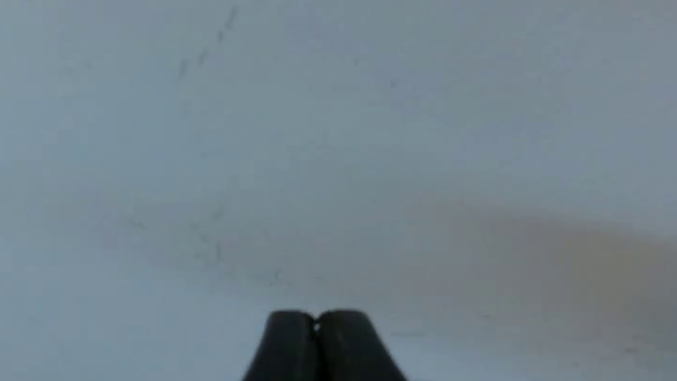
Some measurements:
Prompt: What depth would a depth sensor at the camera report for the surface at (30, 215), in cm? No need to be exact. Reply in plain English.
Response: The camera is 22 cm from the surface at (30, 215).

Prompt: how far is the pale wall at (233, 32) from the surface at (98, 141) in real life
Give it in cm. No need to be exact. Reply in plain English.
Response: About 5 cm apart.

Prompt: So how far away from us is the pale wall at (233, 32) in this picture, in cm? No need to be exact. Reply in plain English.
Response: Estimated at 16 cm.

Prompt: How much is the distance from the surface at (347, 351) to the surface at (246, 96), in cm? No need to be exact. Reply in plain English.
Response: It's about 8 cm.

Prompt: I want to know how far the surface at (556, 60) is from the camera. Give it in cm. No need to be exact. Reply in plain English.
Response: 14 cm from the camera.

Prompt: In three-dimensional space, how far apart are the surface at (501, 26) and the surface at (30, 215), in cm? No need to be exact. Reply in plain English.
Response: Straight line: 14 cm.

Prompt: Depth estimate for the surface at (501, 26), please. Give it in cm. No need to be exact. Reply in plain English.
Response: 14 cm, roughly.

